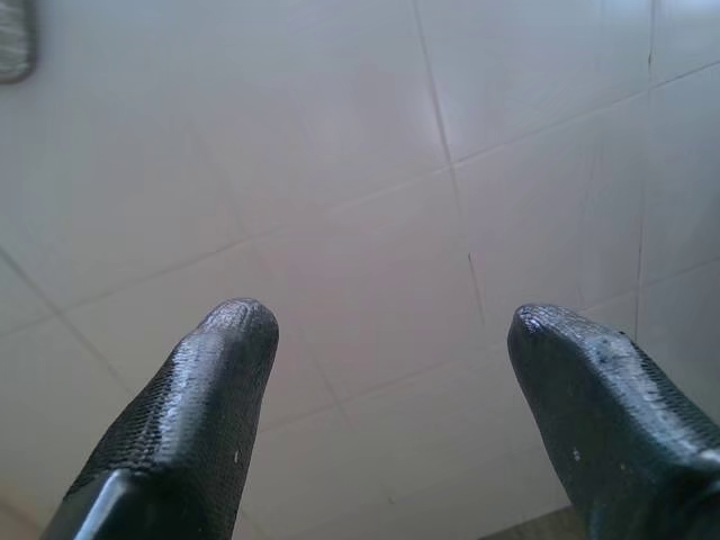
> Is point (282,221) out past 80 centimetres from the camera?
no
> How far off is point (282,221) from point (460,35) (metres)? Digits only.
0.210
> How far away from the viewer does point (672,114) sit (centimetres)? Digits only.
43.5
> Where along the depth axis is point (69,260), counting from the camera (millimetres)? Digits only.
384
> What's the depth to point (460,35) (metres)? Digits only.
0.358
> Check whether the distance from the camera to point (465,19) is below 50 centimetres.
yes
